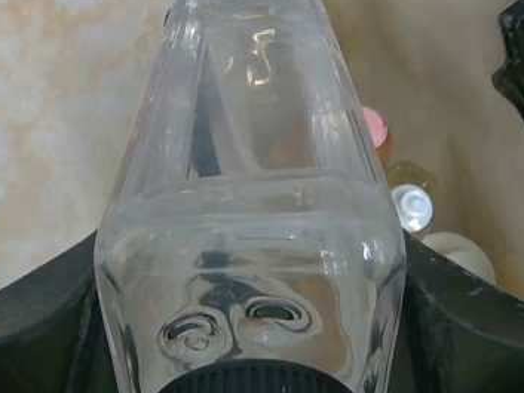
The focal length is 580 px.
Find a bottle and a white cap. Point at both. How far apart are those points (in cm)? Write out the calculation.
Bottle: pixel (250, 258), depth: about 9.0 cm
White cap: pixel (411, 200), depth: about 36.2 cm
Difference in the image plane: about 10.2 cm
Depth difference = 36.2 - 9.0 = 27.2 cm
Straight-line distance = sqrt(difference in the image plane^2 + depth difference^2) = sqrt(10.2^2 + 27.2^2) = 29.0 cm
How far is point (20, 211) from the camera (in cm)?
53.3
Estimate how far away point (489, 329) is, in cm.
6.7
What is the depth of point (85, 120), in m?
0.558
